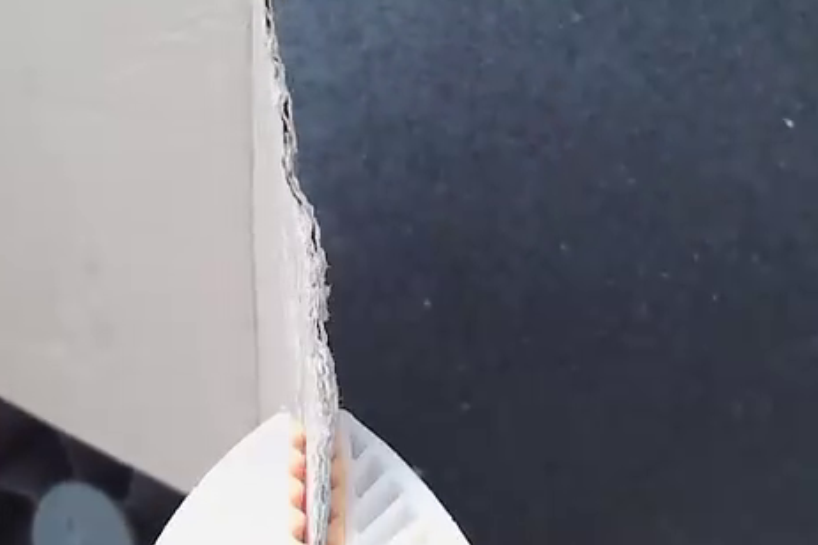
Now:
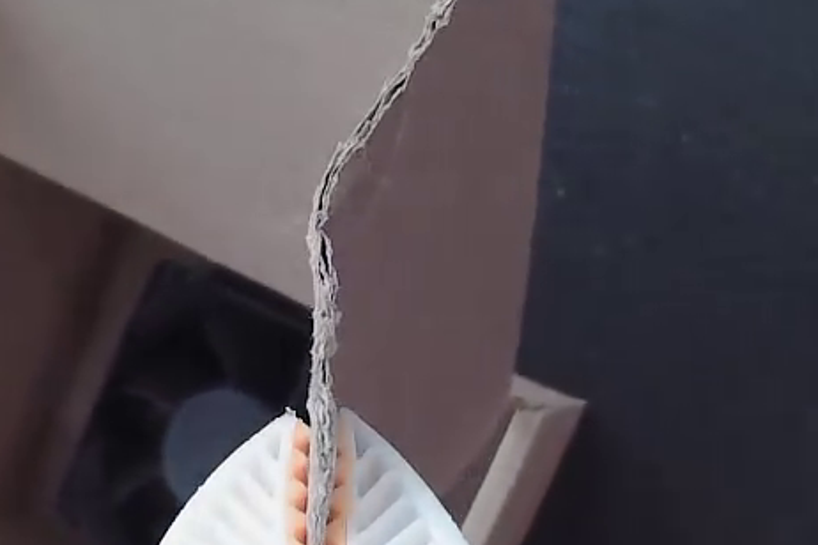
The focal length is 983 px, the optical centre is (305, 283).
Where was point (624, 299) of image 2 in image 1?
[488, 419]
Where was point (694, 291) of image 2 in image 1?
[564, 413]
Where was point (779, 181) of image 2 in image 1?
[668, 294]
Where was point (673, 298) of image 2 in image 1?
[540, 419]
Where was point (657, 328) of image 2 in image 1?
[522, 450]
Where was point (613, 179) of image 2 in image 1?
[482, 289]
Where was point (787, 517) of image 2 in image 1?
out of view
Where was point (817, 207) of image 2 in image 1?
[709, 325]
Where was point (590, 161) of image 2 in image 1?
[459, 269]
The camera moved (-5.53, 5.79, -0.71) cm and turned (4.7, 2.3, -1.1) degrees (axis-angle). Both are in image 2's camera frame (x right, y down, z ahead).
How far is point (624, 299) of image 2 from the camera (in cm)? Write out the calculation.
Same point in image 1: (488, 419)
Lens distortion: too large to triangulate
Depth by eye ≈ 28.1 cm
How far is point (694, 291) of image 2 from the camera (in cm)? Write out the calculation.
Same point in image 1: (564, 413)
Lens distortion: too large to triangulate
Depth by eye ≈ 27.3 cm
